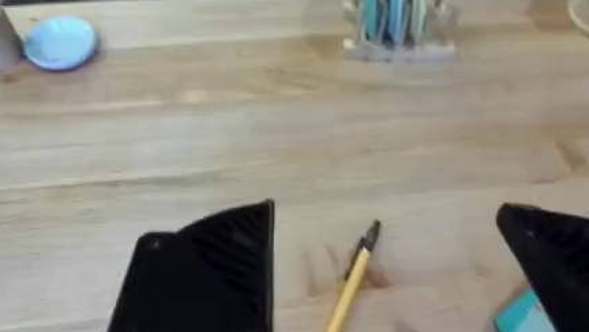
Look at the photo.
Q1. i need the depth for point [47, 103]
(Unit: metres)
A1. 0.536 m

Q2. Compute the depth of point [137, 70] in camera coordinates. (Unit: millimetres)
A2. 566 mm

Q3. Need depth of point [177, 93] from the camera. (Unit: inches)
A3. 21.6 in

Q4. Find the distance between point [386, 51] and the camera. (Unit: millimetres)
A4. 578 mm

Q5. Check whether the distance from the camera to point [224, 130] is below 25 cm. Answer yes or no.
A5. no

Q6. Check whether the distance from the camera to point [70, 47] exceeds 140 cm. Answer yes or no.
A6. no

